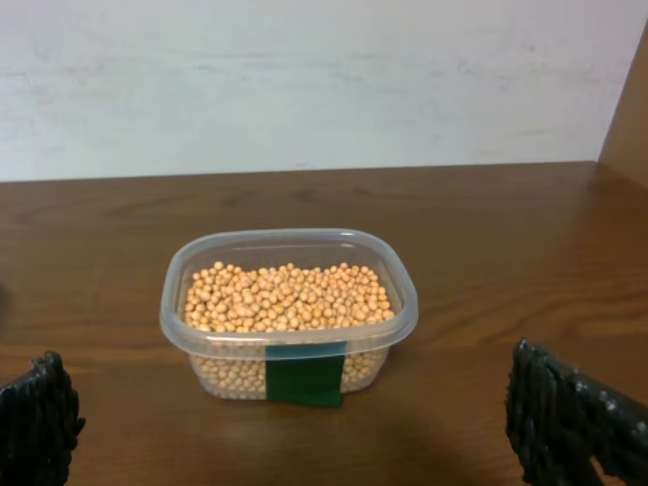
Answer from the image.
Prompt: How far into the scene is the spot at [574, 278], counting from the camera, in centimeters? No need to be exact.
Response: 43

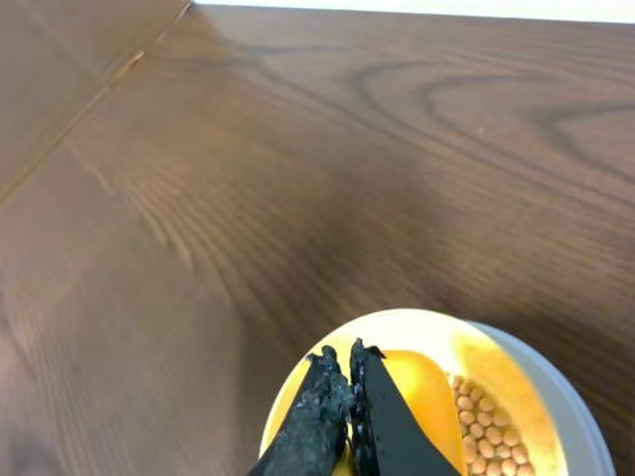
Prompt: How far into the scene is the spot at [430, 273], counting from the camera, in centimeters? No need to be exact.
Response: 28

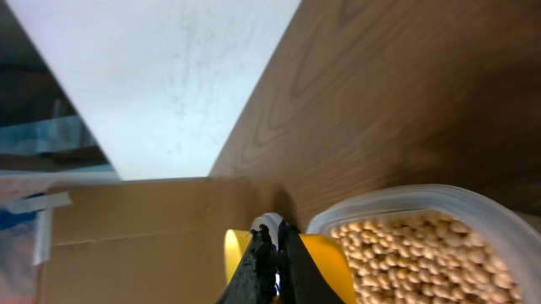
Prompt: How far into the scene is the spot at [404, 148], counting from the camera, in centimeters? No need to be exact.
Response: 22

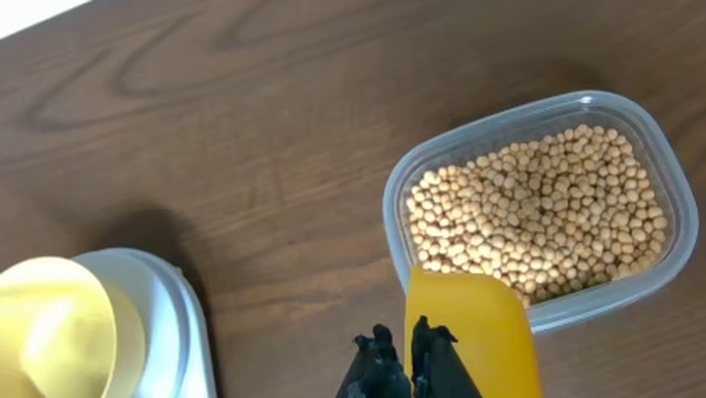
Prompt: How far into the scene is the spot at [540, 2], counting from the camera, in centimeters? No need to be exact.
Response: 40

